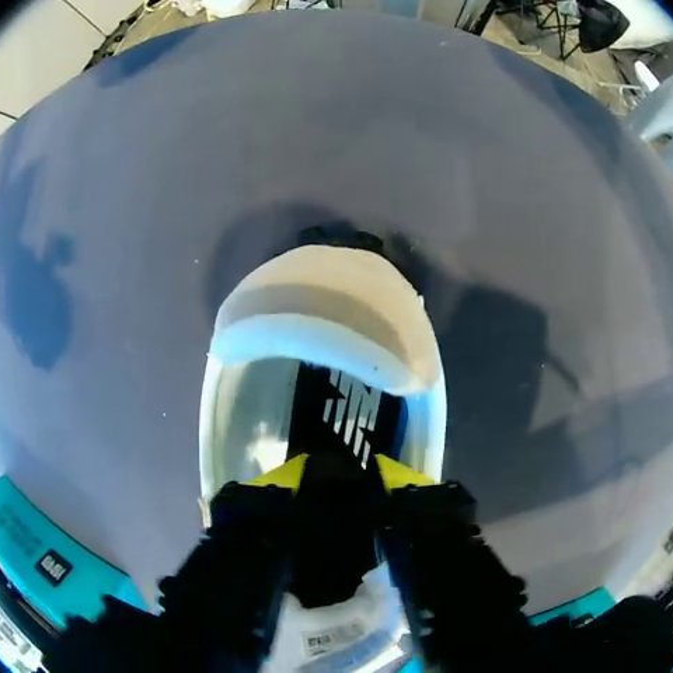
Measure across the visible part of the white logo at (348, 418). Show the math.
Actual size ≈ 2.3 cm
Opposite edges: (325, 413), (374, 424)
Size in the image = sqrt((374 - 325)^2 + (424 - 413)^2) = 50 px
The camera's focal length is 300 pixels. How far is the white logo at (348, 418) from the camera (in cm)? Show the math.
Depth = focal length * actual size / size in the image = 300 * 2.3 / 50 = 13.8 cm
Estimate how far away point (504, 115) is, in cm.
14.4
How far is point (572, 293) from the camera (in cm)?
16.2
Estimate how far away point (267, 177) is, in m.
0.157
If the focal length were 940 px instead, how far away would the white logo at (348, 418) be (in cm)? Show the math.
Depth = focal length * actual size / size in the image = 940 * 2.3 / 50 = 43.2 cm
